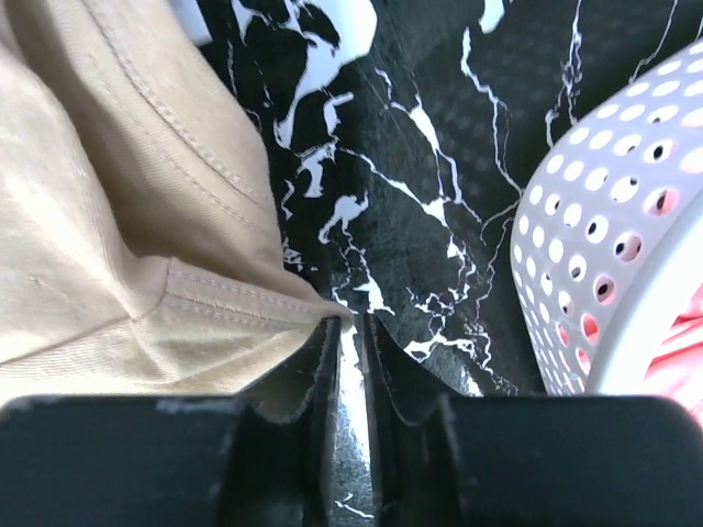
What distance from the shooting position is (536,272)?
0.141 metres

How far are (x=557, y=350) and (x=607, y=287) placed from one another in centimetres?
4.2

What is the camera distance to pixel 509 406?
1.34 inches

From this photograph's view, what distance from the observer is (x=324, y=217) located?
0.506 feet

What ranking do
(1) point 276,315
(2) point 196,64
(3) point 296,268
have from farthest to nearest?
(3) point 296,268, (1) point 276,315, (2) point 196,64

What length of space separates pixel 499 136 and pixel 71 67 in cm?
13.3

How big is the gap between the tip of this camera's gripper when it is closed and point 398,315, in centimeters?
3.9

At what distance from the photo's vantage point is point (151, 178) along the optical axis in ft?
0.408

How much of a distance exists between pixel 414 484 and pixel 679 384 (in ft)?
0.576

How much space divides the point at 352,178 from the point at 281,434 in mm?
115

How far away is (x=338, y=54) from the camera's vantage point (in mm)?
130

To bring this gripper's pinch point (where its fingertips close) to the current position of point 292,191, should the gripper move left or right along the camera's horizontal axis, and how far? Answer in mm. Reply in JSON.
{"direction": "left", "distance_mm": 20}

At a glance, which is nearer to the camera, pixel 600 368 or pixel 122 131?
pixel 600 368

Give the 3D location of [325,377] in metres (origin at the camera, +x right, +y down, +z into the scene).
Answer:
(-0.007, 0.024, 0.095)

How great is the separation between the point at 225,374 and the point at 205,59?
0.330 ft

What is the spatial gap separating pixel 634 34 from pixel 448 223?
0.090 metres

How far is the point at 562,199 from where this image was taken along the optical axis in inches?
5.14

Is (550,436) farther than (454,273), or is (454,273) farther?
(454,273)

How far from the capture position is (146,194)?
12.7 cm

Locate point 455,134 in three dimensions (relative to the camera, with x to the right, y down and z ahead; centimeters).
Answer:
(3.5, -4.7, 15.0)

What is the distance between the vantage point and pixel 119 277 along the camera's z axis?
0.123 metres

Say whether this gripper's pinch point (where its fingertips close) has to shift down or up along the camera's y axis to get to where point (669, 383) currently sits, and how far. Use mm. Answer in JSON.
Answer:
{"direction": "down", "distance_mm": 28}

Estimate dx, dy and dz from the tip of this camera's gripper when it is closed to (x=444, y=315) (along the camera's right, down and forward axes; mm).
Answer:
(40, 1, 39)

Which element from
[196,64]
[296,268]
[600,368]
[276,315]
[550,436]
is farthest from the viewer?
[296,268]

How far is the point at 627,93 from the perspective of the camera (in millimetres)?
134

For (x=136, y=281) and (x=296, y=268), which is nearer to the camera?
(x=136, y=281)

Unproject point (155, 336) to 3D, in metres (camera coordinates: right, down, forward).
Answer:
(-0.062, 0.021, 0.131)
